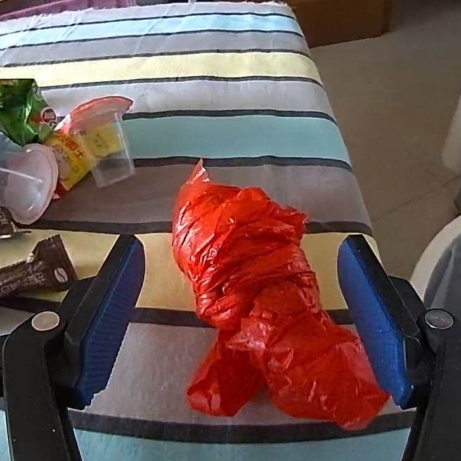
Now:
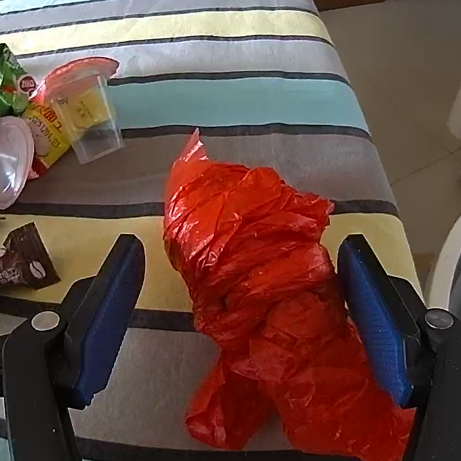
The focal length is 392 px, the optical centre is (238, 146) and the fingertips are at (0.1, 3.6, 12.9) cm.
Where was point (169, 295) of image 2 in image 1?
[174, 296]
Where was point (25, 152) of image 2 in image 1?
[49, 175]
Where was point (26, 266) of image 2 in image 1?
[51, 271]
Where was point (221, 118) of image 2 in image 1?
[221, 151]
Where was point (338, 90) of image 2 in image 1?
[324, 127]
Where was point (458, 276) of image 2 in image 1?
[434, 294]
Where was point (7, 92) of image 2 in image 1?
[34, 122]
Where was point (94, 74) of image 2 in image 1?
[111, 111]
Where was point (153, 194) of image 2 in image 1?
[162, 214]
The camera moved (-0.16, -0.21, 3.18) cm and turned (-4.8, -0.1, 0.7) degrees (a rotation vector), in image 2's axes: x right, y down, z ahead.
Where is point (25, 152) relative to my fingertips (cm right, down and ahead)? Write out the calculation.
Same point in image 1: (49, 175)
Lens distortion: too large to triangulate
Estimated depth: about 16.8 cm
Right of the camera: about -10.2 cm
Down from the camera: about 0.3 cm
From the fingertips = (right, down, depth) - fingertips = (-10.2, 0.3, 16.8) - (0.1, 3.6, 12.9) = (-10.3, -3.3, 3.9) cm
Between the fingers? no
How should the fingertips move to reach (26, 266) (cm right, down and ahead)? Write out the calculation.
Same point in image 1: (51, 271)
Lens distortion: too large to triangulate
Estimated depth: about 13.7 cm
Right of the camera: about -8.6 cm
Down from the camera: about 4.9 cm
From the fingertips = (right, down, depth) - fingertips = (-8.6, 4.9, 13.7) - (0.1, 3.6, 12.9) = (-8.7, 1.3, 0.8) cm
Between the fingers? no
